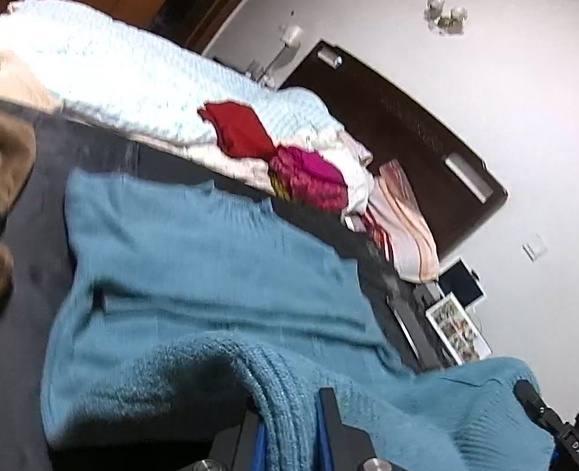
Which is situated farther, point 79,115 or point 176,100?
point 176,100

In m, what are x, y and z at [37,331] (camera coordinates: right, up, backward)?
(-0.198, -0.064, -0.221)

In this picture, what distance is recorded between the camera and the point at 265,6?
3033 mm

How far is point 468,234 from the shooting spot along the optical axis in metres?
1.55

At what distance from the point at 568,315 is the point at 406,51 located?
1.72 m

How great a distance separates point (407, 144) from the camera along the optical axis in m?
1.81

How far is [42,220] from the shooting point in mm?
298

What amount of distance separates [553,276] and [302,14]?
8.772ft

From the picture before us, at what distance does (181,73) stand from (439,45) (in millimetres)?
1448

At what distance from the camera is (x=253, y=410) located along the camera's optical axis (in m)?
0.10

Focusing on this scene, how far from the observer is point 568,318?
1.17 meters

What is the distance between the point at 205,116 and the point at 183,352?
1230 millimetres

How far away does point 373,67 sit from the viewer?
2083 mm

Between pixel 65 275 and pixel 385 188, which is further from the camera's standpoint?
pixel 385 188

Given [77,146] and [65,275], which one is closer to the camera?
[65,275]

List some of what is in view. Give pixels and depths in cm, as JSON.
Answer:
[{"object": "teal knit sweater", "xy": [204, 272], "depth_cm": 36.4}, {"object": "dark headboard", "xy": [402, 143], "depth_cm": 183.3}, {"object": "white blanket", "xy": [134, 67], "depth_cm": 118.9}]

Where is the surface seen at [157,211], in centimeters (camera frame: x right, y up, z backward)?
(-14.7, 3.1, -38.4)

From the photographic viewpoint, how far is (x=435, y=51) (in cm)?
180.6
